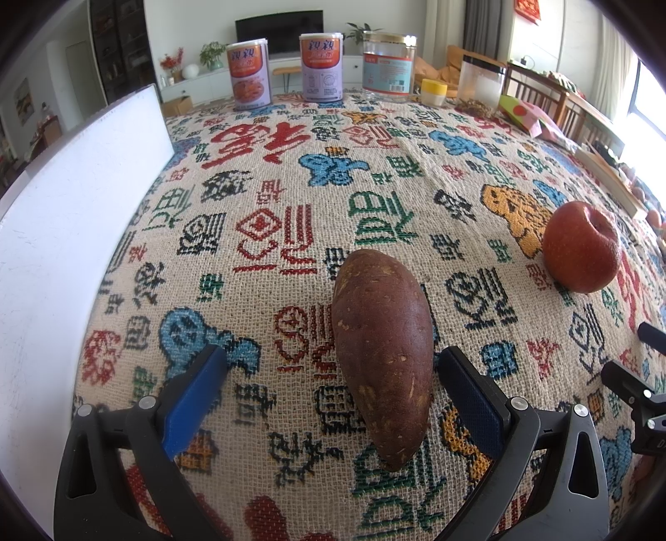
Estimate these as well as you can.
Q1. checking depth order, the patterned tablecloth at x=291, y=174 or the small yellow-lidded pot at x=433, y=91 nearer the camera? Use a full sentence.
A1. Comparing how far the patterned tablecloth at x=291, y=174 and the small yellow-lidded pot at x=433, y=91 are from the camera, the nearer is the patterned tablecloth.

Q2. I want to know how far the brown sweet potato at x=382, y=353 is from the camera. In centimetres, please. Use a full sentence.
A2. From where the picture was taken, the brown sweet potato at x=382, y=353 is about 7.9 centimetres away.

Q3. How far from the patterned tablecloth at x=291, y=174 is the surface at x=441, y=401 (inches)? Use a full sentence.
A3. As the crow flies, the surface at x=441, y=401 to the patterned tablecloth at x=291, y=174 is 7.5 inches.

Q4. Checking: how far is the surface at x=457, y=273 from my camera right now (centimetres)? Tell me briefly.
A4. The surface at x=457, y=273 is at a depth of 13.8 centimetres.

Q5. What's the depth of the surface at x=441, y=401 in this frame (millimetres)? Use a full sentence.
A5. The distance from the camera to the surface at x=441, y=401 is 96 millimetres.

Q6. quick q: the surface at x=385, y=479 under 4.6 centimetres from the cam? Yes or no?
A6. no

